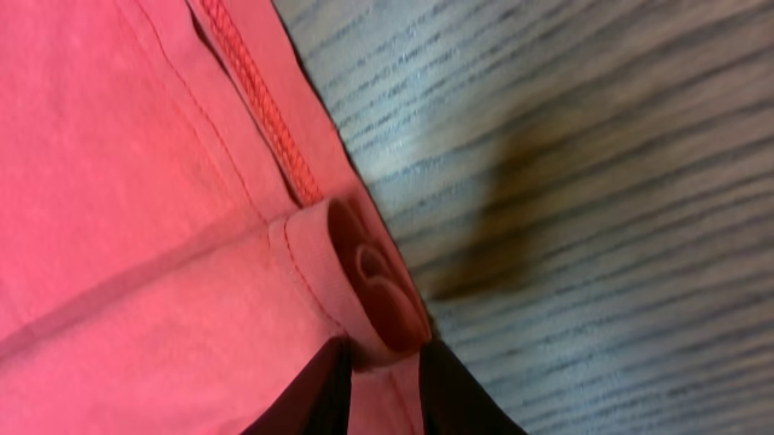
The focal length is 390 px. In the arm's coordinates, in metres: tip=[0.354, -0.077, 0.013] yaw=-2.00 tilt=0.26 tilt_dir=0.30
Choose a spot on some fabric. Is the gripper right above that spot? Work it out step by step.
Fabric: pixel (200, 255)
Going straight down, the gripper lands at: (387, 345)
Offset right in the image ≈ -0.063 m
Offset up in the image ≈ 0.015 m
Image right, in the arm's axes = (cos(yaw), sin(yaw)) = (cos(-2.00), sin(-2.00)) = (-0.416, -0.909)
Image up, in the arm's axes = (-sin(yaw), cos(yaw)) = (0.909, -0.416)
Move = offset right × image right + offset up × image up = -0.063 × (-0.416, -0.909) + 0.015 × (0.909, -0.416) = (0.040, 0.051) m
Target = tip + move = (0.354, -0.077) + (0.040, 0.051) = (0.394, -0.026) m
Distance to move = √(0.040² + 0.051²) = 0.065 m
Lined up (within 0.02 m)? 0.065 ≥ 0.02, so no
